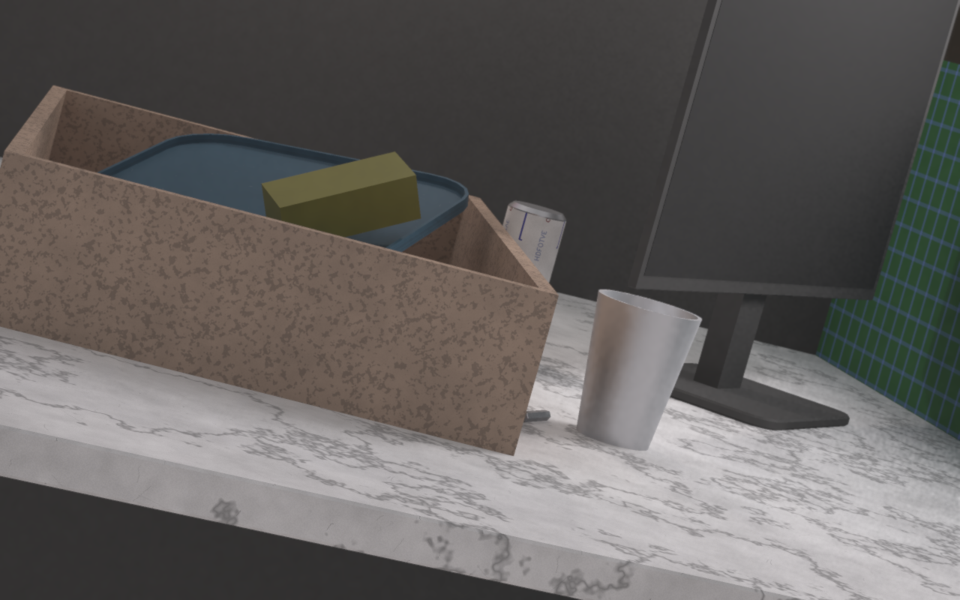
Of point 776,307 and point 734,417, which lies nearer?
point 734,417

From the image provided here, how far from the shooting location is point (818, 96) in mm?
2559

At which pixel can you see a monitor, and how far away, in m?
[787, 174], 2.550 m

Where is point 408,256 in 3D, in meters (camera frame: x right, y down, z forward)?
(-0.050, -0.030, 1.979)

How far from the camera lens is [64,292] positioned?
1960 mm

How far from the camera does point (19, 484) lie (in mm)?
2989

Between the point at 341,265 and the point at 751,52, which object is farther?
the point at 751,52

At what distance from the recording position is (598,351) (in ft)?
7.128

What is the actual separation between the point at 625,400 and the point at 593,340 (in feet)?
0.179

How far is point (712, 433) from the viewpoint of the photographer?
2.372m

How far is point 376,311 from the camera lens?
6.506 ft

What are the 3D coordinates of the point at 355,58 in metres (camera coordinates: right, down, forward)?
(-0.132, -0.256, 2.986)

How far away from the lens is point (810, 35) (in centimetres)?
250.0

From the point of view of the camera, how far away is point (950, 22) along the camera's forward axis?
280.2 centimetres

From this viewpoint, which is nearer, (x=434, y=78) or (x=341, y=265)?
(x=341, y=265)

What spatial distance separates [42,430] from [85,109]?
2.964 feet

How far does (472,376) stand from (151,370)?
0.226 meters

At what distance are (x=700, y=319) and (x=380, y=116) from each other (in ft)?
2.932
